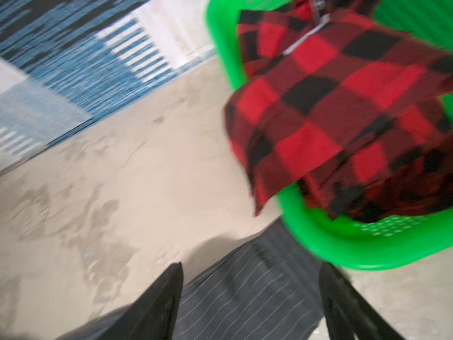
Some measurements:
Would a person facing the camera need to reach to their right to get the basket @ (381, 241)? Answer: no
The basket @ (381, 241) would linger in the frame longest under a pan in which direction, right or left? Answer: right
